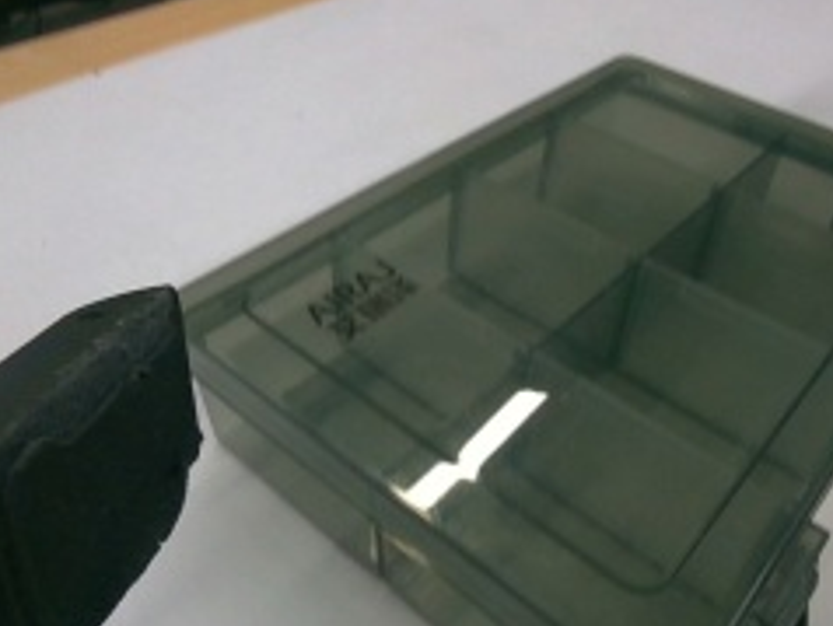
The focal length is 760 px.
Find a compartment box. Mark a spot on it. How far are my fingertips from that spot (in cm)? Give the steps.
Where the fingertips would meet: at (545, 396), depth ≈ 11.2 cm
Compartment box: at (530, 365), depth ≈ 16.4 cm
Forward = object depth - fingertip depth = 16.4 - 11.2 = 5.2 cm
Right of the fingertips ≈ 0.2 cm
Down from the fingertips ≈ -0.4 cm
Straight-line distance = √(forward² + right² + down²) = √(5.2² + 0.2² + (-0.4)²) = 5.2 cm
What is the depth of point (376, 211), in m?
0.204
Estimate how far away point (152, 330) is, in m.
0.083
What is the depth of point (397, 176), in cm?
21.3
